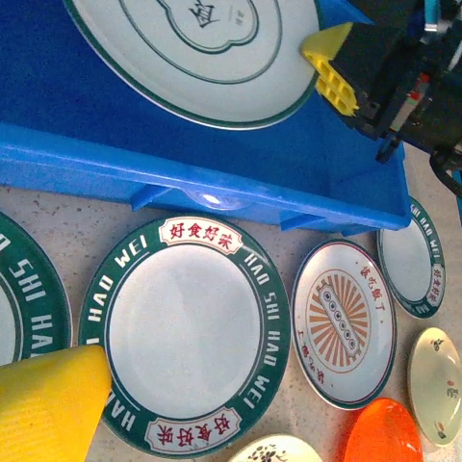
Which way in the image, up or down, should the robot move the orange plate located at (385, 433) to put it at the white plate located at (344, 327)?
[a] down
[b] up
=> b
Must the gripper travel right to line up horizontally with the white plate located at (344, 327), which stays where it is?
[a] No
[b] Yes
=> b
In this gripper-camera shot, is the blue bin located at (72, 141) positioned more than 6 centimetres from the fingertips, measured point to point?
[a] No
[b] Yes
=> b
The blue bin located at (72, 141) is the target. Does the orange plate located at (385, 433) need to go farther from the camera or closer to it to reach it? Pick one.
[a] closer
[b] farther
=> a
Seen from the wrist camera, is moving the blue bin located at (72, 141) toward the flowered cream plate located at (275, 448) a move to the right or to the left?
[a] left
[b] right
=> b
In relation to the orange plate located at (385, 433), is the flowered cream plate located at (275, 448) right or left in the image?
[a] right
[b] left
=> b
